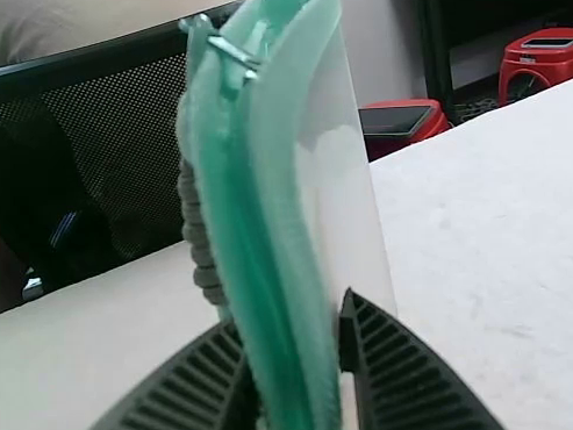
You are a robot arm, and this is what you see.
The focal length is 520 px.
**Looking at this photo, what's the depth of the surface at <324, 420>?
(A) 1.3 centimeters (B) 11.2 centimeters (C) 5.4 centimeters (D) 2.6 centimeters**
B

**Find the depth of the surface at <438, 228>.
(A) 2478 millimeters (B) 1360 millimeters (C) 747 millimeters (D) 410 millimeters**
D

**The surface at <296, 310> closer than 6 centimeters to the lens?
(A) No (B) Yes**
A

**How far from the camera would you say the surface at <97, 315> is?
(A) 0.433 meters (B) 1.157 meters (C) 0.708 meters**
A

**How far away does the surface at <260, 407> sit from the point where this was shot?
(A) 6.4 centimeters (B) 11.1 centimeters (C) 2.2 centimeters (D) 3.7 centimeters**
B

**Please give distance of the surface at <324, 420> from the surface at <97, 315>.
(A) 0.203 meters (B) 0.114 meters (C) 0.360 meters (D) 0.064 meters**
C

